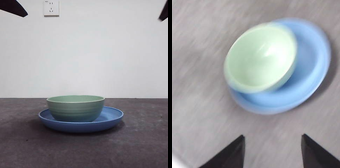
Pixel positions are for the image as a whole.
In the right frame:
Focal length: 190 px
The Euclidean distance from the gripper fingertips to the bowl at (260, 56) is 300 mm.
